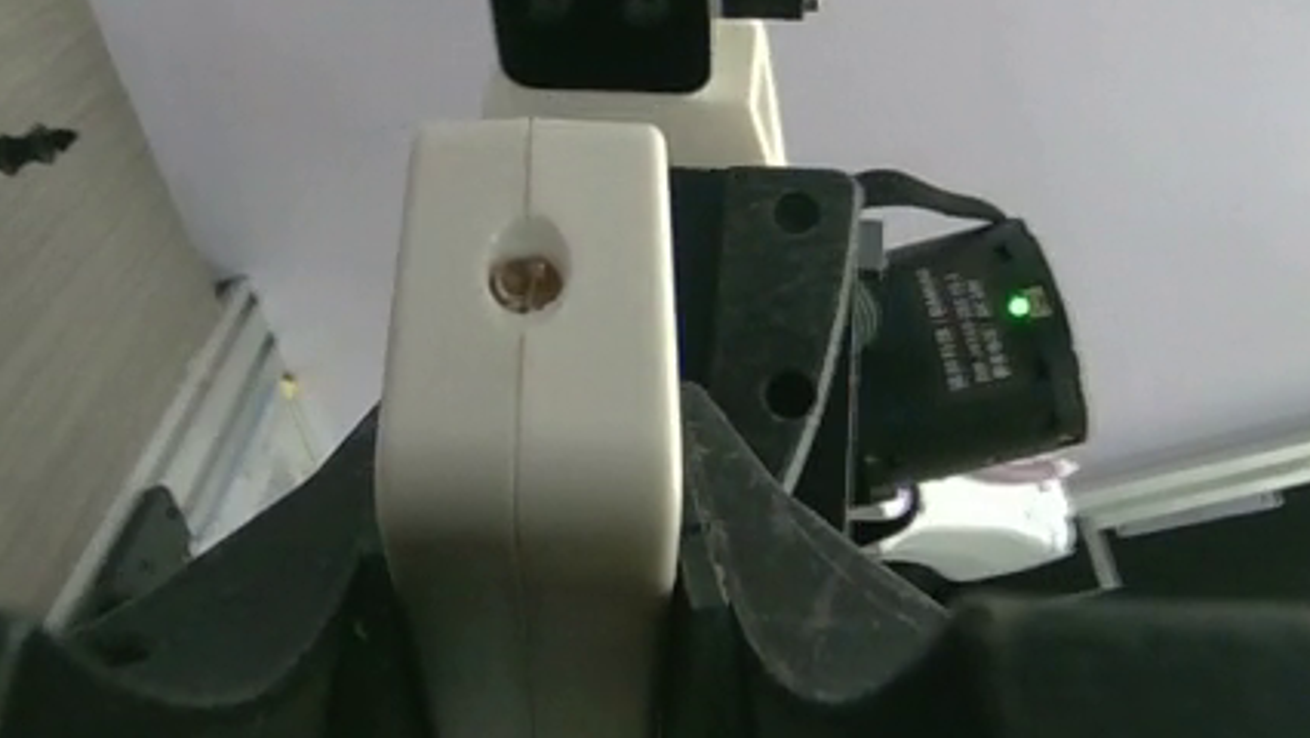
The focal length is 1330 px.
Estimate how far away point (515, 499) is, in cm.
8.3
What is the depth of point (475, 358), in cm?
8.7
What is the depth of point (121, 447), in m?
0.630
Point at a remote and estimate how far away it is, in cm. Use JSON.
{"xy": [536, 382], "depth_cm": 8.6}
